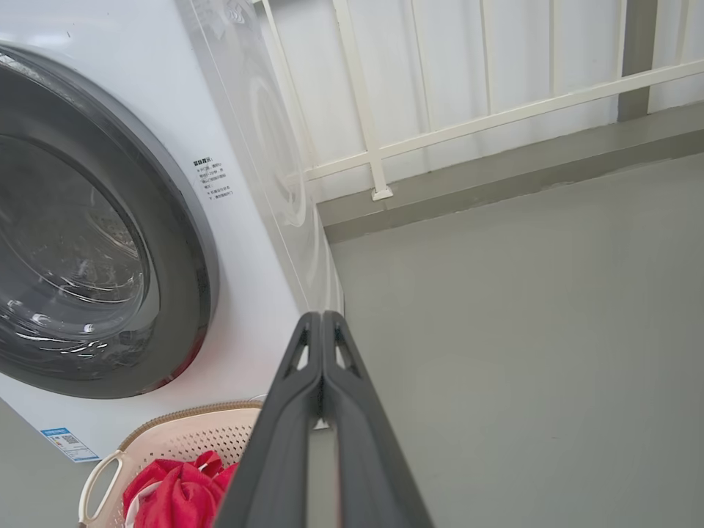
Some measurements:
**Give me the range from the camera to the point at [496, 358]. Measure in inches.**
approx. 26.1 in

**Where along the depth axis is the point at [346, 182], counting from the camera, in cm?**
approx. 131.6 cm

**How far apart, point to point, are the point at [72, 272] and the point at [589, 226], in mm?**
approx. 1095 mm

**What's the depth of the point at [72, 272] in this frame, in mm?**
approx. 479 mm

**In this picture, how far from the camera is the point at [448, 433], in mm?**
approx. 563 mm

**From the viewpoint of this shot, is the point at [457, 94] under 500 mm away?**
no

